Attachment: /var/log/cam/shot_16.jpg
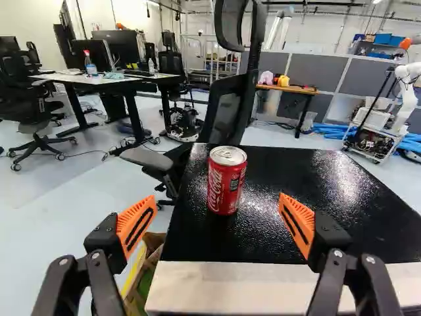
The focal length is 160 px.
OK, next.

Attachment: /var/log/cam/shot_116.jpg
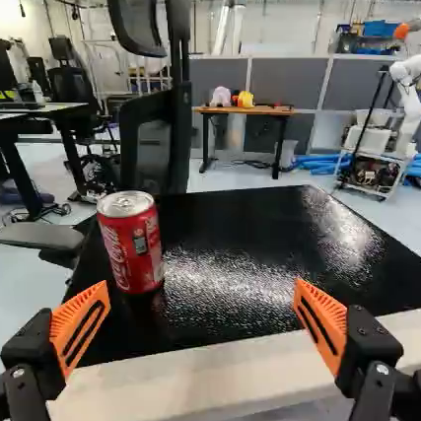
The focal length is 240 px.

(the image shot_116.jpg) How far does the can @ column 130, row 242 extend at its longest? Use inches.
Roughly 4.4in at its longest.

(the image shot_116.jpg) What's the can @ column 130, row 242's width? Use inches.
Roughly 2.2in.

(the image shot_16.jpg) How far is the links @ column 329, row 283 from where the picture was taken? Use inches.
The depth is 3.5in.

